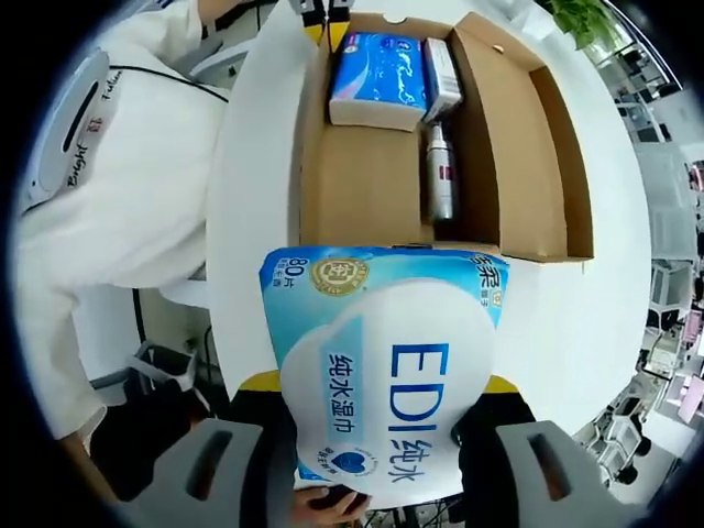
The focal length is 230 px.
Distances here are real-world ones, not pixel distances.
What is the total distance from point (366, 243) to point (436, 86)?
0.629ft

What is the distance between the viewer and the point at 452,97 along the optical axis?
0.592 feet

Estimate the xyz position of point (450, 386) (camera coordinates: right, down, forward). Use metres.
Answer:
(0.025, 0.037, 0.064)

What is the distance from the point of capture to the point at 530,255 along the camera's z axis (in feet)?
0.52

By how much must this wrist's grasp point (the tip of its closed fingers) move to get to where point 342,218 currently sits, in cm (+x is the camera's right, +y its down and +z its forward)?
(-4.2, -10.8, 10.9)

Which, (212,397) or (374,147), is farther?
(212,397)

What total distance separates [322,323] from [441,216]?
0.604 ft

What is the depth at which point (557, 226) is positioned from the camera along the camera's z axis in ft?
0.66

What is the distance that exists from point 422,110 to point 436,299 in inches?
8.47

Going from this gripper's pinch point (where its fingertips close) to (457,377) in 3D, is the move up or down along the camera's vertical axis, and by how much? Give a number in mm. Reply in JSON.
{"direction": "up", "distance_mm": 21}

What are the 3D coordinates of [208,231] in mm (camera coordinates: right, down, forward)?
(-196, -44, 225)

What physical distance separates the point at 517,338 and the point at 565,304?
120 millimetres

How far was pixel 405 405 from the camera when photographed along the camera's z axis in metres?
0.06

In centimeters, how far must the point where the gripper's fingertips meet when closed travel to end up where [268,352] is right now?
17.6

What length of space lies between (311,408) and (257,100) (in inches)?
13.45

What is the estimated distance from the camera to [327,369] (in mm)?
65

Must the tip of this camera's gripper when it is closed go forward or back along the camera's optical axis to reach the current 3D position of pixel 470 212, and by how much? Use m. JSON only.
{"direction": "forward", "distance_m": 0.075}

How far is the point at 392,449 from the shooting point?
0.07m

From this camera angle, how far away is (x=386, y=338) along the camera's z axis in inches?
2.52

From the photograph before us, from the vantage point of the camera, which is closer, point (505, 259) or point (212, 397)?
point (505, 259)

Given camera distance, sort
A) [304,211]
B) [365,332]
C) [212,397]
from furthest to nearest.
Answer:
[212,397]
[304,211]
[365,332]

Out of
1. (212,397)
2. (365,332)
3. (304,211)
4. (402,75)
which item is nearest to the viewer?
(365,332)

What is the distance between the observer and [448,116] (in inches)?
8.41

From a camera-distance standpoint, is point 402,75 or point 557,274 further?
point 557,274

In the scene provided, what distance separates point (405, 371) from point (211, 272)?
0.853ft

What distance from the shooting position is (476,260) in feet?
0.25

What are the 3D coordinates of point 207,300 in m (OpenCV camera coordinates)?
(-0.277, 0.055, 0.316)
